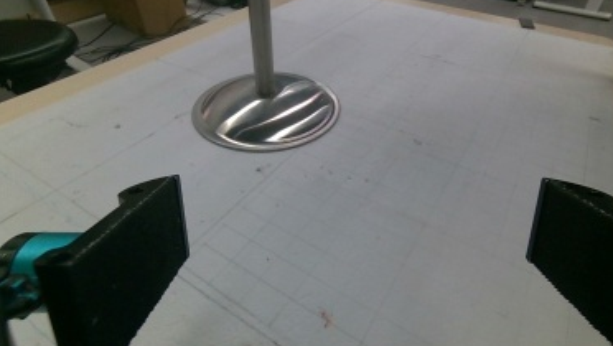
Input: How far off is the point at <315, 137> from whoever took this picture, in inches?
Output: Around 13.0 in.
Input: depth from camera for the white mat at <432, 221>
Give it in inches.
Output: 10.1 in or so.
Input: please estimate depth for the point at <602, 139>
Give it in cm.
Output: Approximately 33.1 cm.
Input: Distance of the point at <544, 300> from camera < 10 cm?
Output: No.
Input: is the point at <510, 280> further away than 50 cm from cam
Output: No.
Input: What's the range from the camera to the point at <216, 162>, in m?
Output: It's about 0.307 m away.
